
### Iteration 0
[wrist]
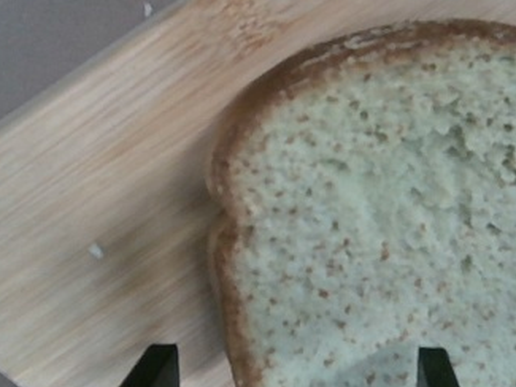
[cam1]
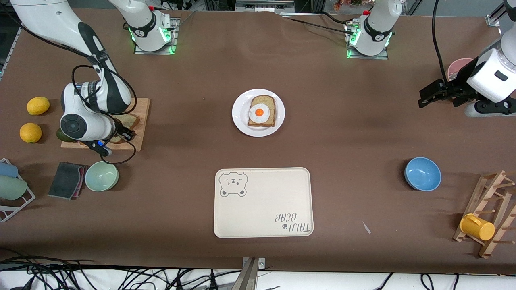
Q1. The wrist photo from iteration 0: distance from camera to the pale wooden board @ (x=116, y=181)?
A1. The pale wooden board @ (x=116, y=181) is at a depth of 5.8 inches.

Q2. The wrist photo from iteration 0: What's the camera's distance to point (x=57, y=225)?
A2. By my estimate, point (x=57, y=225) is 5.9 inches from the camera.


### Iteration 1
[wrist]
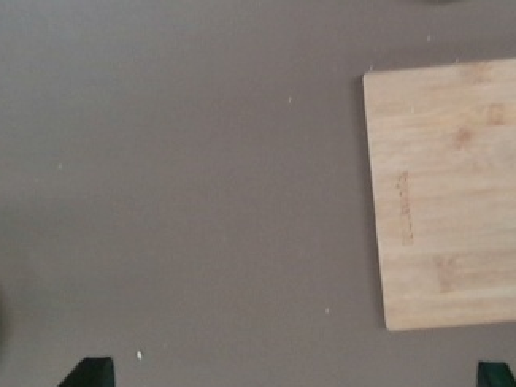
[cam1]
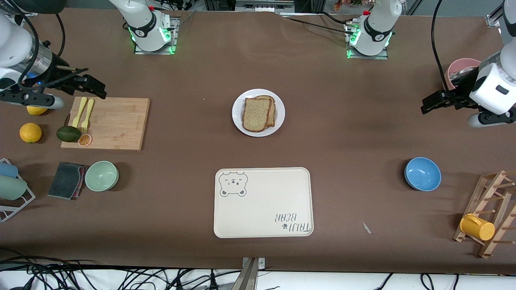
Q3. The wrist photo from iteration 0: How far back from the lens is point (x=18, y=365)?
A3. Along the camera's viewing axis, point (x=18, y=365) is 6.4 inches out.

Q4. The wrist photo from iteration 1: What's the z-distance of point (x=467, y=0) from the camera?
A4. In camera coordinates, point (x=467, y=0) has a depth of 19.0 inches.

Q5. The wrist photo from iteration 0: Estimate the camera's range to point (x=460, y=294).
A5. From the lens, point (x=460, y=294) is about 6.1 inches away.

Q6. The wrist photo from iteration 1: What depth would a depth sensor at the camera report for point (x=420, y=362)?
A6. Relative to the camera, point (x=420, y=362) sits at a depth of 22.9 inches.

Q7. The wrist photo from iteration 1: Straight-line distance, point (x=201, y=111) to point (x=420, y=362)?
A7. The distance from point (x=201, y=111) to point (x=420, y=362) is 12.3 inches.

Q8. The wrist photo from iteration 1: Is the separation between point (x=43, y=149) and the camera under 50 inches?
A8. yes

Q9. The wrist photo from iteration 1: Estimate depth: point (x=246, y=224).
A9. The camera is separated from point (x=246, y=224) by 22.3 inches.

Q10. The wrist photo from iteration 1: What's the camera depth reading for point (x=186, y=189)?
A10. The distance from the camera to point (x=186, y=189) comes out to 22.3 inches.

